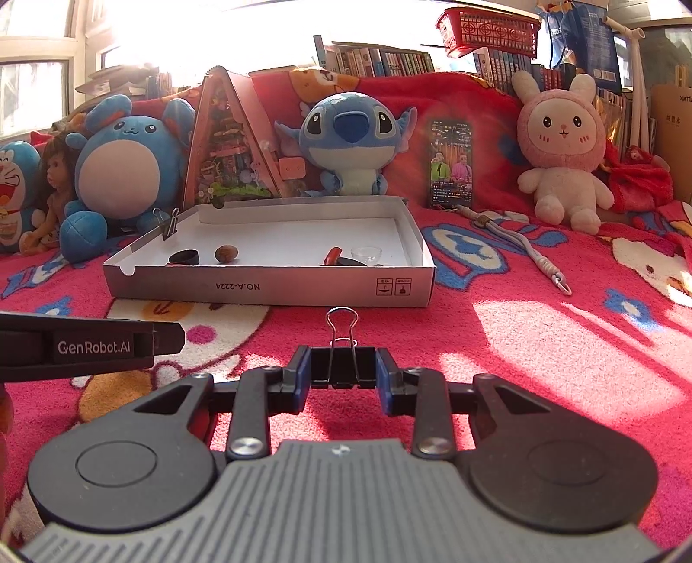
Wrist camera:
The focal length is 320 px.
**What's the z-distance of the point at (254, 20) from the camera?**
0.588m

**please estimate depth for the point at (450, 270)**
0.295m

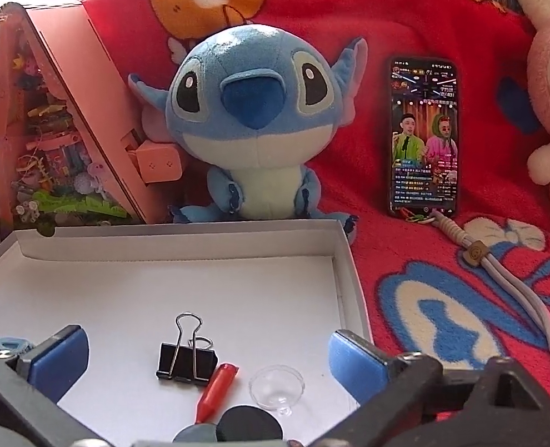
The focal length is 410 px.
**What's the z-distance of the point at (423, 40) from the camera?**
0.377m

**please estimate depth for the point at (493, 252)**
0.326m

